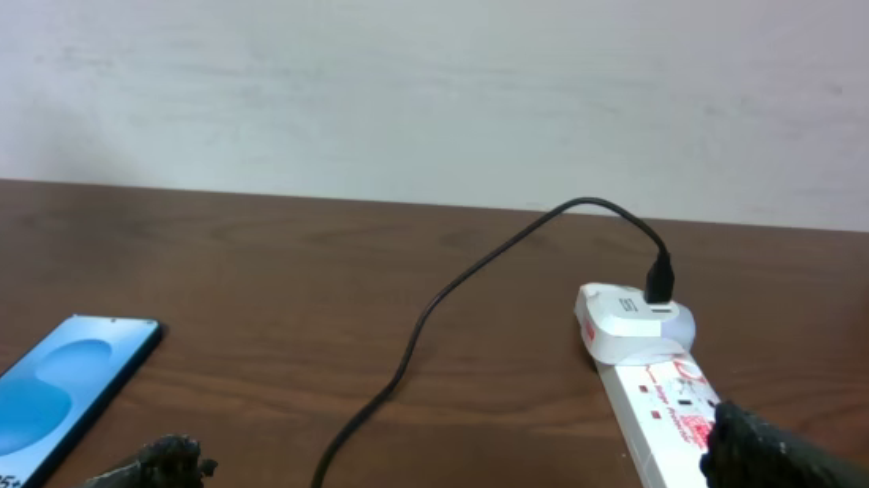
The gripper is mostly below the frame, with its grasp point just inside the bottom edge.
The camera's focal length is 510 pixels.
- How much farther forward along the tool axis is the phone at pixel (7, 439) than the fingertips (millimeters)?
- ~146 mm
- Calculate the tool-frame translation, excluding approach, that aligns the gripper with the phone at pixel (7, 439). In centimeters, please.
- left: 23.6 cm, down: 12.5 cm
